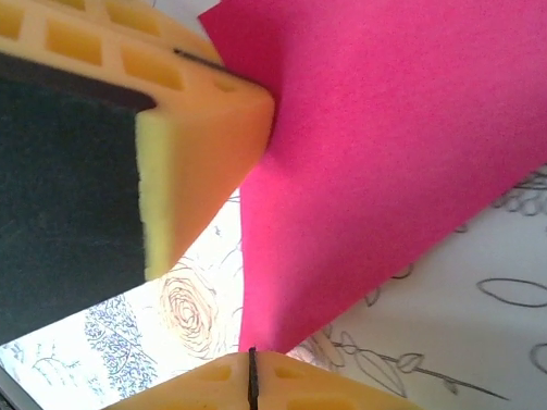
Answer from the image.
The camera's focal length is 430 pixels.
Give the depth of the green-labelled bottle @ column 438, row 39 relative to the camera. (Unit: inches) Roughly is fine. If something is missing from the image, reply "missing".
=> missing
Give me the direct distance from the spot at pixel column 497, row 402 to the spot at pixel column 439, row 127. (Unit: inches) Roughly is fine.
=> About 2 inches.
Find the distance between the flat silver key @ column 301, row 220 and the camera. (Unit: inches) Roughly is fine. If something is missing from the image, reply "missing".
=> missing
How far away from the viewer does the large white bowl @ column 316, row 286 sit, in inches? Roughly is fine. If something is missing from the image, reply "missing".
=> missing
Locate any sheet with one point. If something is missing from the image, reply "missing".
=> column 419, row 111
